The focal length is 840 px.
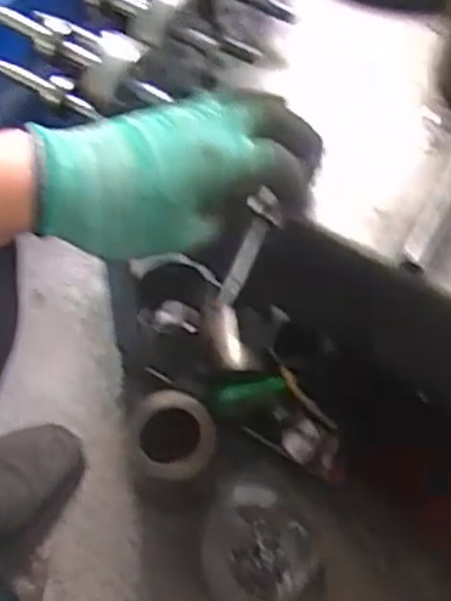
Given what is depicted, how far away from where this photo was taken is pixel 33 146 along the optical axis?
45.7cm

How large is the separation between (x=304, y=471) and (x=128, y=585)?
0.732 feet

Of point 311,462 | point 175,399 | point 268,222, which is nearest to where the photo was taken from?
point 268,222

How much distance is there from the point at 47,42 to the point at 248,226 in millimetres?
191

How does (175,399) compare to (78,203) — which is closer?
(78,203)

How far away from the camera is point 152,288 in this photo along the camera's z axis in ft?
3.183

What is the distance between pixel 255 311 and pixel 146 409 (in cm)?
21.5

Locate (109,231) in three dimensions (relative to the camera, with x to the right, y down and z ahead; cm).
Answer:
(-6.2, -3.7, 44.1)

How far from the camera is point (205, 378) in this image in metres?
0.930

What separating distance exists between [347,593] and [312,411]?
19.0 centimetres

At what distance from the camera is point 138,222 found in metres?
0.438

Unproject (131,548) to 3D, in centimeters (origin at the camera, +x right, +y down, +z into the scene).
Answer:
(-10.4, 26.8, 90.4)

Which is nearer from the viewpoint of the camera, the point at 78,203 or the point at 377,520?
the point at 78,203

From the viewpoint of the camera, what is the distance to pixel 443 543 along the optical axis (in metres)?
0.863

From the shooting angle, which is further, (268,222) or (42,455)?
(42,455)

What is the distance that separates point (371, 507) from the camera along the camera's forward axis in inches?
35.28

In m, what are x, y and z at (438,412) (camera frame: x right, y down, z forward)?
(0.231, 0.122, 0.946)

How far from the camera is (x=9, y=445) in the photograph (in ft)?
2.921

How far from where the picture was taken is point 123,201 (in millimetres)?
436

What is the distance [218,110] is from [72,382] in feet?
1.796

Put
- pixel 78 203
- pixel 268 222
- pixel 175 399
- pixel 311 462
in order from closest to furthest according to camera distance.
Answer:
pixel 78 203 → pixel 268 222 → pixel 175 399 → pixel 311 462

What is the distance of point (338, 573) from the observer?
89.3 centimetres

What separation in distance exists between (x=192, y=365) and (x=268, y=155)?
18.80 inches
